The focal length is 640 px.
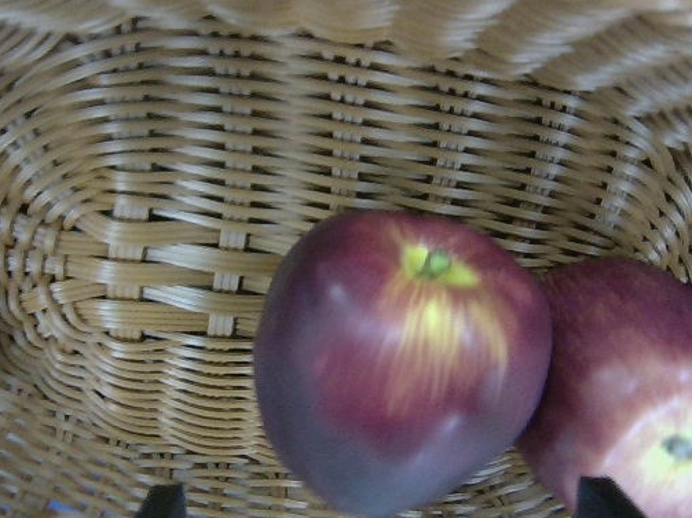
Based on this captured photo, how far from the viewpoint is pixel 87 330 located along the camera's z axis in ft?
0.732

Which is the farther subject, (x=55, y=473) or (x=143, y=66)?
(x=55, y=473)

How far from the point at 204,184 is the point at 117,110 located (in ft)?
0.110

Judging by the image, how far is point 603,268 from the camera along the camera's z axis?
20.4cm

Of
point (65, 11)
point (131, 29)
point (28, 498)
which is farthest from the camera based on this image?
point (28, 498)

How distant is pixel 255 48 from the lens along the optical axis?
0.186 m

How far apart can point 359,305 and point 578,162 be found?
10.3 cm

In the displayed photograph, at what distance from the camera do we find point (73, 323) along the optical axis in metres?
0.221

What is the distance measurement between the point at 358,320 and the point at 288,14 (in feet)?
0.274

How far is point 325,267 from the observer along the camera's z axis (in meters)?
0.165

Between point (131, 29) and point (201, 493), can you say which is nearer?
point (131, 29)

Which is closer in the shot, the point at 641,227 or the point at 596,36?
the point at 596,36

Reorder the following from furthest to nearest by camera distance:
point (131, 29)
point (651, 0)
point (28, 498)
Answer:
point (28, 498)
point (131, 29)
point (651, 0)

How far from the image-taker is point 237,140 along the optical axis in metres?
0.198

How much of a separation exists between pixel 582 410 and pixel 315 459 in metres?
0.076

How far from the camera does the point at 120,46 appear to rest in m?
0.181

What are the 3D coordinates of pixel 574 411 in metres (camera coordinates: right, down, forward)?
(0.064, 0.043, 0.181)

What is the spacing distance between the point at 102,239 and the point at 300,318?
0.084 metres

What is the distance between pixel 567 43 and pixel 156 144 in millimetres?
121

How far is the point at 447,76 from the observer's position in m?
0.197

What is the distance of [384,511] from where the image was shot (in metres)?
0.174

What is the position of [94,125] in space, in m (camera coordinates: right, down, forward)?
(-0.076, -0.040, 0.192)

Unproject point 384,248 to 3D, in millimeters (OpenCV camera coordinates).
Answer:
(10, -3, 166)
